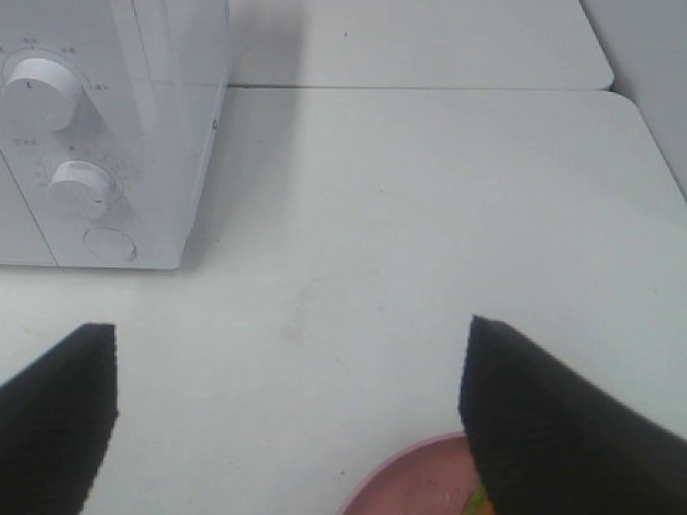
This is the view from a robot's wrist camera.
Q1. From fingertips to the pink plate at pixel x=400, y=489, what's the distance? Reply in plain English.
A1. Measured from the fingertips, the pink plate at pixel x=400, y=489 is 277 mm away.

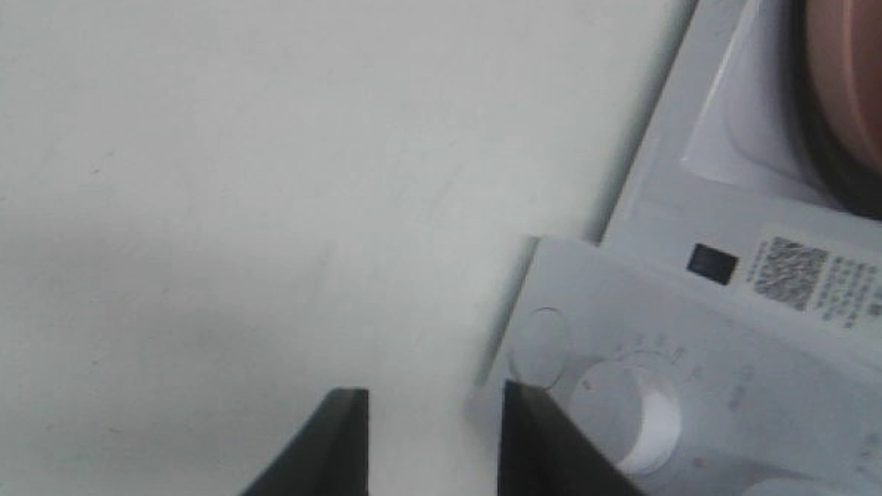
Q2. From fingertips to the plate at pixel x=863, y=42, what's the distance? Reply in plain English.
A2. Measured from the fingertips, the plate at pixel x=863, y=42 is 301 mm away.

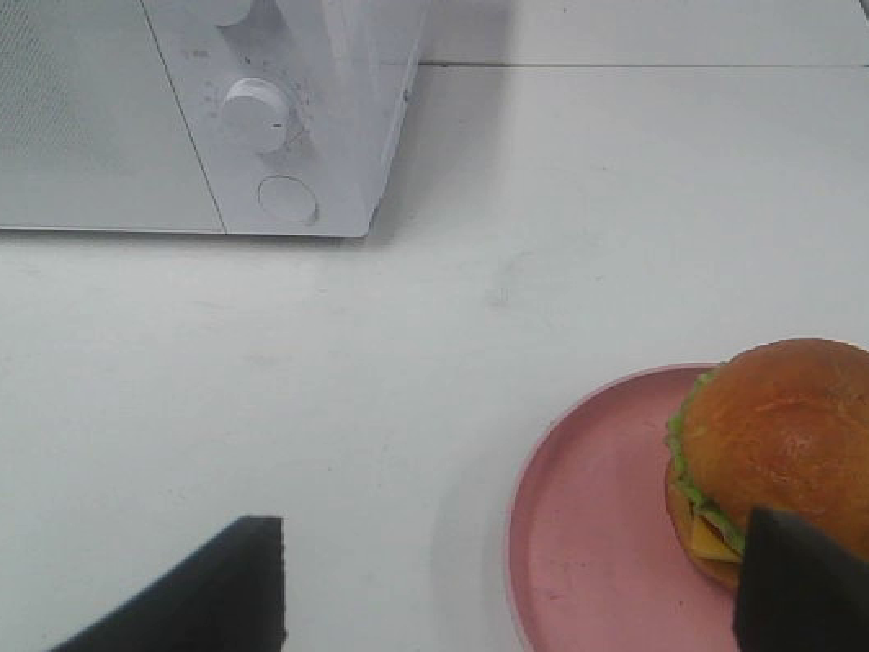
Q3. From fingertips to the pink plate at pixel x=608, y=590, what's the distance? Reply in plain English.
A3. Measured from the fingertips, the pink plate at pixel x=608, y=590 is 275 mm away.

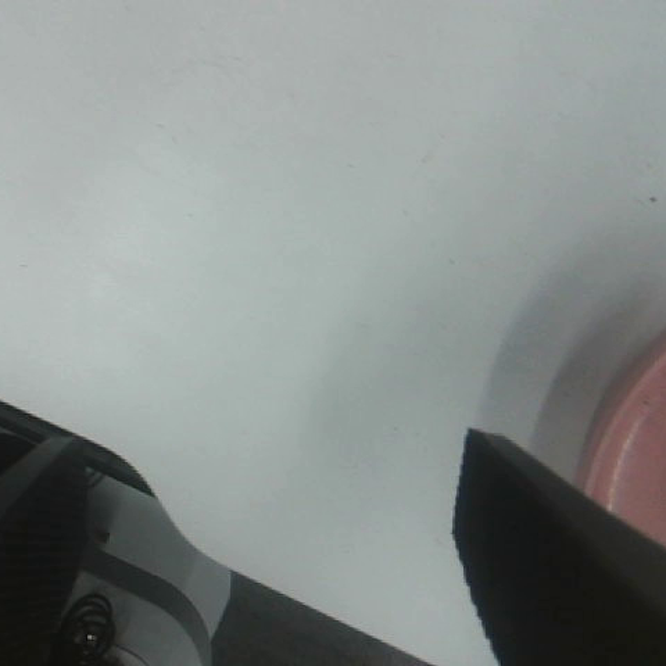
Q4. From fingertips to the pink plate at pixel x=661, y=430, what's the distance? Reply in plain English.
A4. Measured from the fingertips, the pink plate at pixel x=661, y=430 is 215 mm away.

